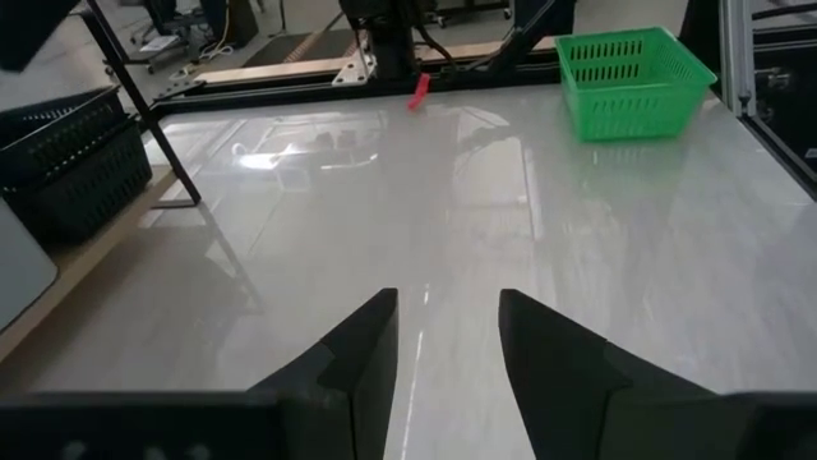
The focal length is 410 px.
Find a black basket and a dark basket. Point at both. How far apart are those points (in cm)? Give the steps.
Black basket: pixel (52, 129), depth ≈ 28.6 cm
Dark basket: pixel (64, 208), depth ≈ 29.5 cm
Difference in the image plane ≈ 5.5 cm
Depth difference = 29.5 − 28.6 = 0.9 cm
Total distance = √(difference in the image plane² + depth difference²) = √(5.5² + 0.9²) = 5.6 cm
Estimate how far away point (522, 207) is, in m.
0.339
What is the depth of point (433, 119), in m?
0.482
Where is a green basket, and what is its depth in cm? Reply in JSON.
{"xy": [633, 96], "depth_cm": 34.8}
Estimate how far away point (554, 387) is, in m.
0.074
